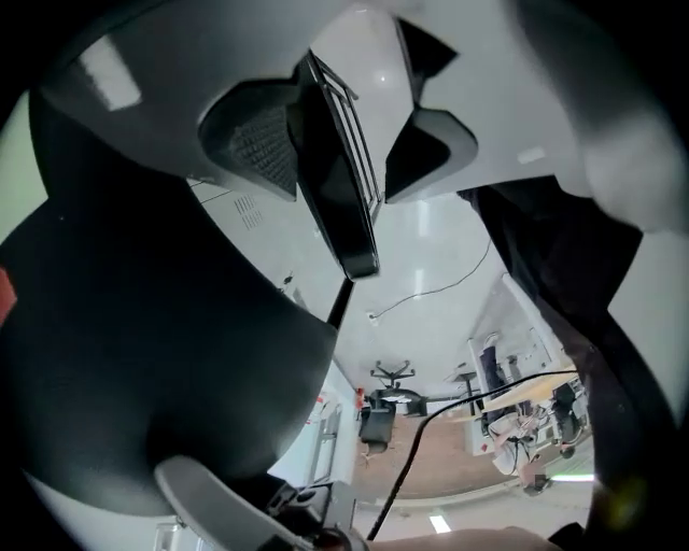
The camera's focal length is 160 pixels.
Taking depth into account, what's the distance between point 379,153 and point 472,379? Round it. about 3.5 metres
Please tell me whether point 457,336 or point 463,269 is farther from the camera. point 457,336
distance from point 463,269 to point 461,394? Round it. about 3.7 metres
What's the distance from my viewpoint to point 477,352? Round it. about 1.3 metres
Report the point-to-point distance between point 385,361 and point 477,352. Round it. about 1.1 metres
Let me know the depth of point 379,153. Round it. about 0.6 metres
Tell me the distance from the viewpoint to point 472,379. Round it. about 2.1 metres
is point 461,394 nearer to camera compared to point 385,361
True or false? false
